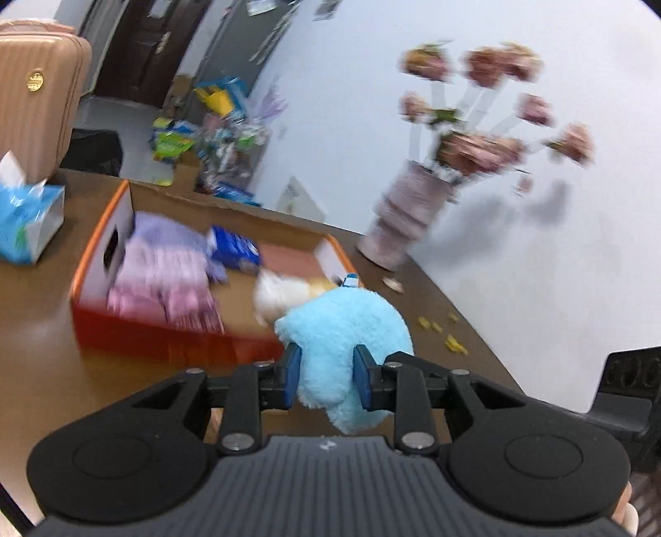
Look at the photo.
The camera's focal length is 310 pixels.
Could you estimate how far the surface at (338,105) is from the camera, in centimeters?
131.4 cm
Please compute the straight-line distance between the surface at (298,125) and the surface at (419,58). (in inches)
55.9 in
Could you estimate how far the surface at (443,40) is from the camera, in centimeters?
83.1 cm
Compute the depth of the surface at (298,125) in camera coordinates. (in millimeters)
1595 mm
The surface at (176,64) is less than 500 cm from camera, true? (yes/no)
Yes
